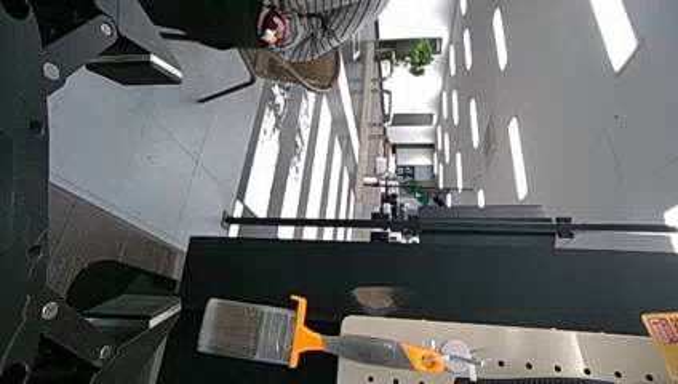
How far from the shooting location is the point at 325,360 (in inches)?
18.52

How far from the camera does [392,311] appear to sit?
0.470 meters

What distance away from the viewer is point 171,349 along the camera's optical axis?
0.515 metres

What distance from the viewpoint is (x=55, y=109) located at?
1.021m

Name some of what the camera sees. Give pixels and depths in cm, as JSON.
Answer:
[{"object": "brush", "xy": [248, 330], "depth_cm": 37.7}]

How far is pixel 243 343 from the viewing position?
0.374m

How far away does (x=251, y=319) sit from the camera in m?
0.381

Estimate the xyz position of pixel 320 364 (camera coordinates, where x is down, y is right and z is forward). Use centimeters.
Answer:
(23.7, -2.6, 47.1)

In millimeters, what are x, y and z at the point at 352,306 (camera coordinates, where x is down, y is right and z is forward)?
(161, 18, 480)

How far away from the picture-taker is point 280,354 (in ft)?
1.240

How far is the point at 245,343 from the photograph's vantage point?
37.4cm
